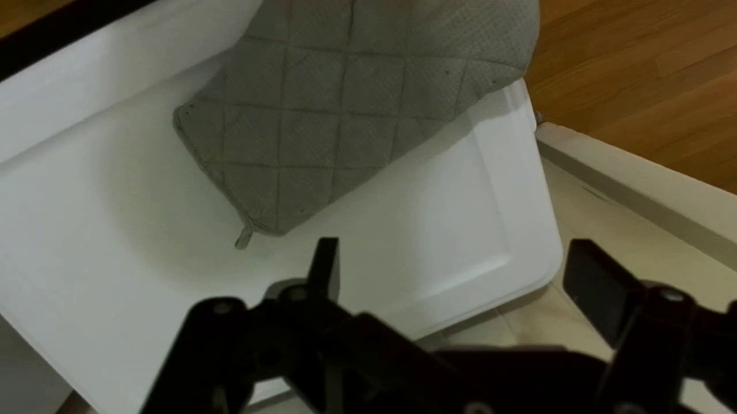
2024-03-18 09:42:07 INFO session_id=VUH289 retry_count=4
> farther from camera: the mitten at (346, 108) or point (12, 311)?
point (12, 311)
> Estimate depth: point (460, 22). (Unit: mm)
337
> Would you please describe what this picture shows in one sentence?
A grey quilted fabric item, resembling an oven mitt, lies on a white surface with a raised edge, with black gripper fingers in the foreground and wooden flooring in the top right corner.
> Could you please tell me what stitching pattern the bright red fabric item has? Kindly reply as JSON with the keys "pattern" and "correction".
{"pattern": "quilted squares", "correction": "The fabric item is grey, not bright red."}
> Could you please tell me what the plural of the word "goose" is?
It is "geese".
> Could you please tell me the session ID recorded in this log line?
The session ID is VUH289.
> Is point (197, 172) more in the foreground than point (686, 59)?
Yep.
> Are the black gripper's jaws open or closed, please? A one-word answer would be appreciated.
Open
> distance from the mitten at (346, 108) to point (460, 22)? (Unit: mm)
115
